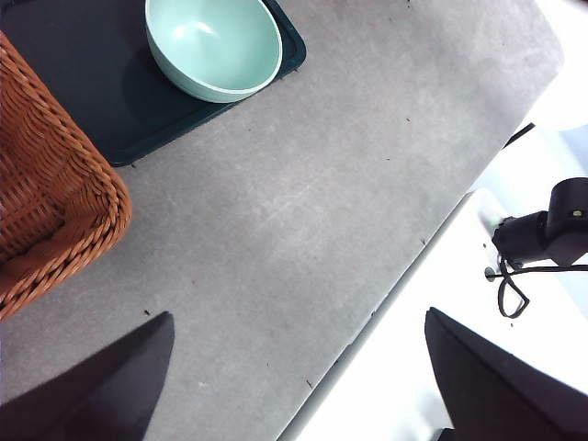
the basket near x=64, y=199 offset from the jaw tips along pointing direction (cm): 18.4
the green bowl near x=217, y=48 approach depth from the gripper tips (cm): 34.5
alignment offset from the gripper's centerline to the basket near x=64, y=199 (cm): 17.1 left, 2.1 down
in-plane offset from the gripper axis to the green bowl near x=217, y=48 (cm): 8.4 left, 8.6 up
